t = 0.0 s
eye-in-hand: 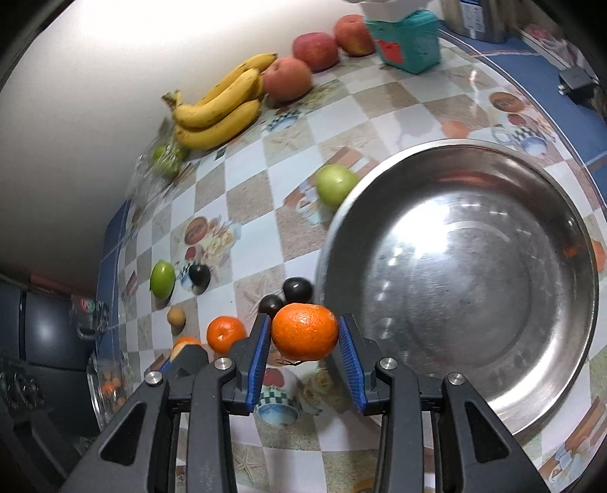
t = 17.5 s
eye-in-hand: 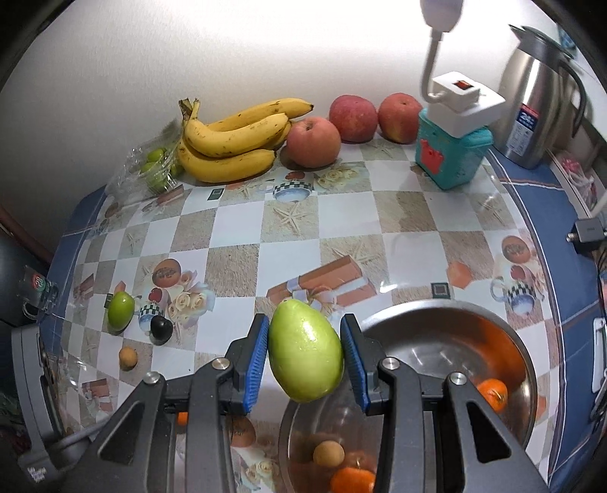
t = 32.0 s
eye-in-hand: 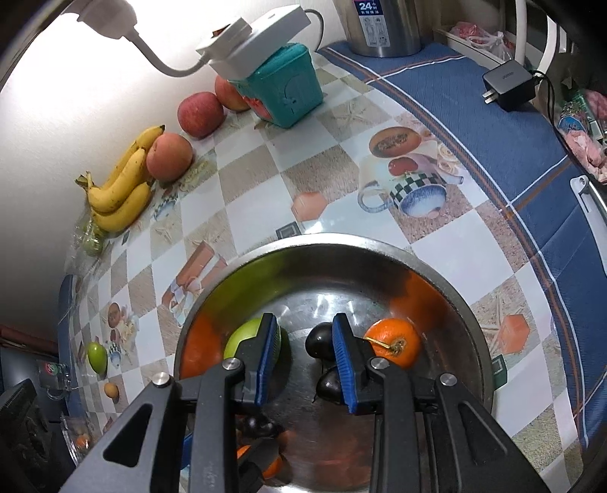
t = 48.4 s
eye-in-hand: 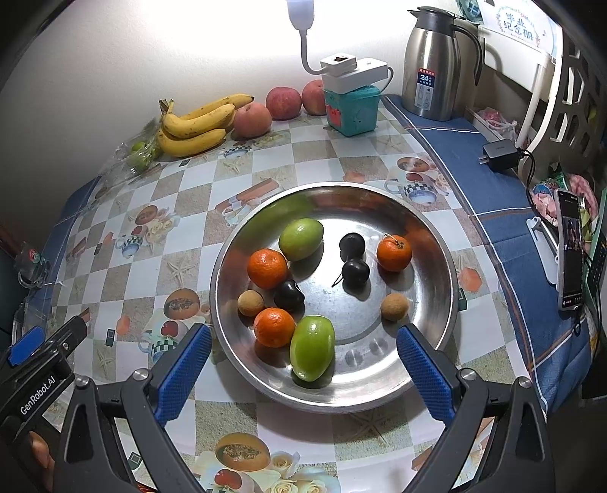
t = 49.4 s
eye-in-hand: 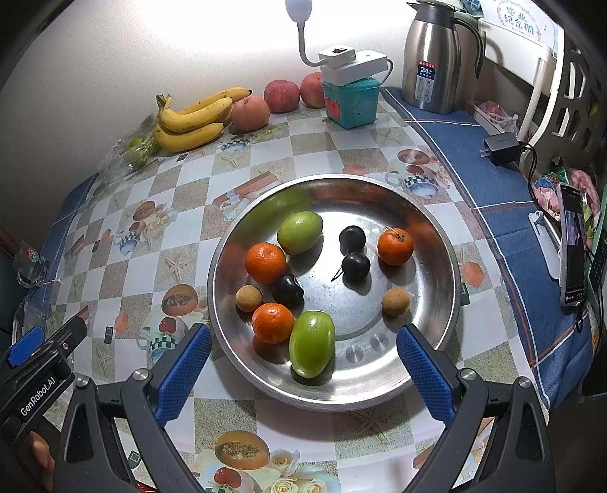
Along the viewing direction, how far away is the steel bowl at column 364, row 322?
206 millimeters.
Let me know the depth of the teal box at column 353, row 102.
304 millimeters.
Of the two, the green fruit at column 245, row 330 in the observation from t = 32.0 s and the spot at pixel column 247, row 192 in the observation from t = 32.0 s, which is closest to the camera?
The green fruit at column 245, row 330 in the observation from t = 32.0 s.
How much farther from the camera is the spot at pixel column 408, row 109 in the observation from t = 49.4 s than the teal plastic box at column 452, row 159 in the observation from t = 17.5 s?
169 millimeters.
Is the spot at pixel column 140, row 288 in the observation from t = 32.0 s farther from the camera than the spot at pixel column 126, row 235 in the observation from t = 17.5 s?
No.
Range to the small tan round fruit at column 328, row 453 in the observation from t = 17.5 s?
138 millimeters.
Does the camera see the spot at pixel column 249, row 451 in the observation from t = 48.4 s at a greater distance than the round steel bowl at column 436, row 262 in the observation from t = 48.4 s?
No.
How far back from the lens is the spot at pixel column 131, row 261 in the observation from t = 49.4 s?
283 millimeters.
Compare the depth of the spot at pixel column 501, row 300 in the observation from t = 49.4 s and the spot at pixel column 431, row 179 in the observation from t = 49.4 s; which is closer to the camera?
The spot at pixel column 501, row 300 in the observation from t = 49.4 s.
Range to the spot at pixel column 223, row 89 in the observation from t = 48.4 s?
406 millimeters.
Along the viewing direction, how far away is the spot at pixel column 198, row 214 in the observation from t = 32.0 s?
250 millimeters.
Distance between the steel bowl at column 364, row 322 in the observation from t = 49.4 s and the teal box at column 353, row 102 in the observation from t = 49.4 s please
326 millimeters.
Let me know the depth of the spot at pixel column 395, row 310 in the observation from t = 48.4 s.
195 millimeters.
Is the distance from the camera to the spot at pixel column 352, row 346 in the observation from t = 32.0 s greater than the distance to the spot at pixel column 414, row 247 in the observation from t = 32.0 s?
No.
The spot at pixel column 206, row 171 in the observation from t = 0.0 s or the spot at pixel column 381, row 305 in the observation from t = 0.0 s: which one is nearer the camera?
The spot at pixel column 381, row 305 in the observation from t = 0.0 s.
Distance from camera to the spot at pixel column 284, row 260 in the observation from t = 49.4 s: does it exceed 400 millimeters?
No.
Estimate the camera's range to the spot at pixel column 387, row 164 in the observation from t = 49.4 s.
296 millimeters.
